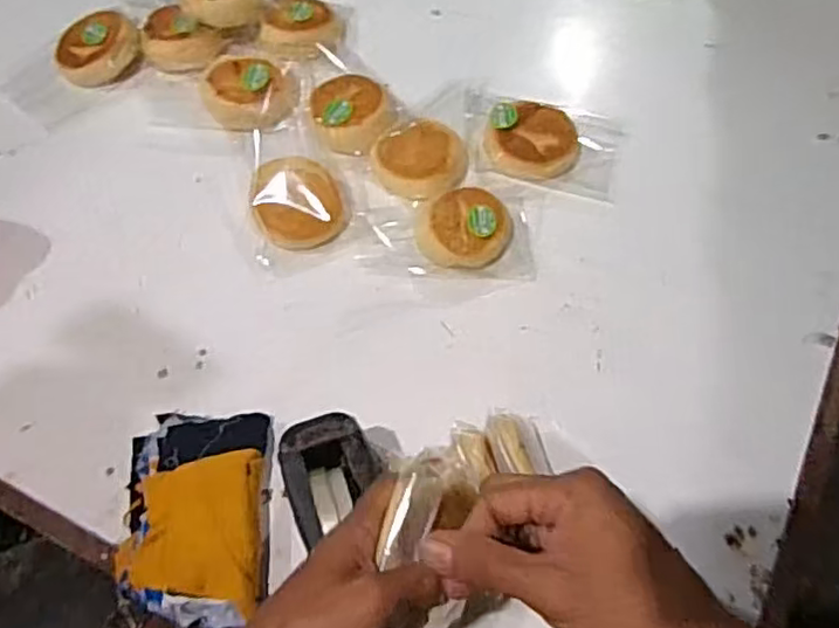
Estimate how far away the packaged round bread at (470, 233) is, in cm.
77.0
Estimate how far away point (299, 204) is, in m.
0.77
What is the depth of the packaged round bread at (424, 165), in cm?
81.0
